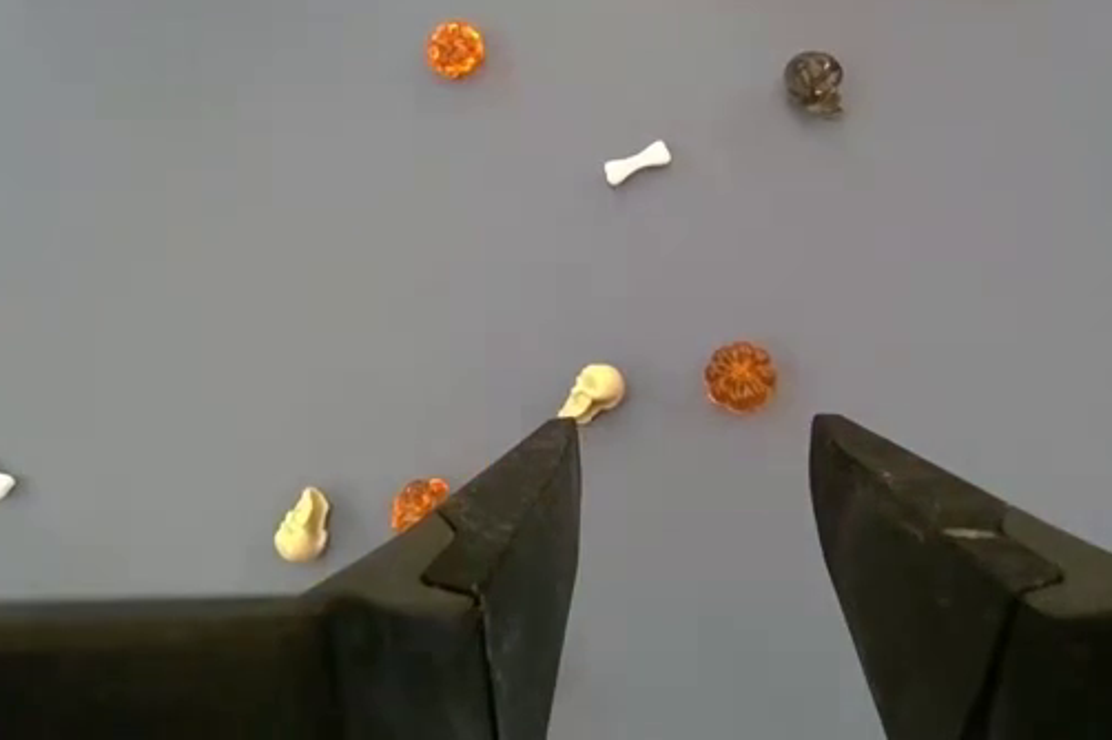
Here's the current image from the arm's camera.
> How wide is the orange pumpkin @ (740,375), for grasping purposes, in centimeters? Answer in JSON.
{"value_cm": 2}
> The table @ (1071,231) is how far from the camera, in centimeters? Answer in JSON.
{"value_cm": 24}
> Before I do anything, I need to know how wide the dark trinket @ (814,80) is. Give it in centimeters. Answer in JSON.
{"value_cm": 2}
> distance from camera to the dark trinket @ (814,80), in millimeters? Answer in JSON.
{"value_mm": 257}
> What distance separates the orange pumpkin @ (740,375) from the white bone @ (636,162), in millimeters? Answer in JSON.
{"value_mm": 90}
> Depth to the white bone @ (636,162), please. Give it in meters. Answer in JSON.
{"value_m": 0.27}
